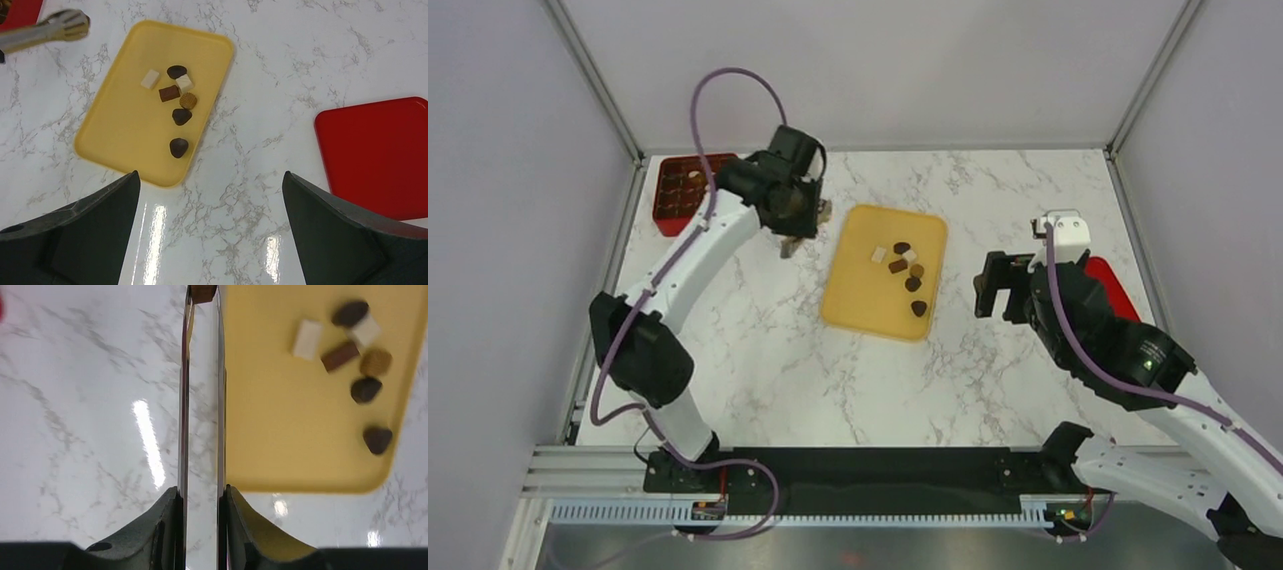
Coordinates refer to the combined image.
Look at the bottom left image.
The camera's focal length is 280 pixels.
[request] Robot self-check: advance 70 mm in gripper direction; still short of the yellow tray located at column 286, row 420?
[reply] yes
[request] How far across, left or right, is the yellow tray located at column 286, row 420 from the jaws? No need to be exact. Reply in plain English.
[reply] Centering the tool tip on the yellow tray located at column 286, row 420 calls for a sideways translation of 99 mm right.
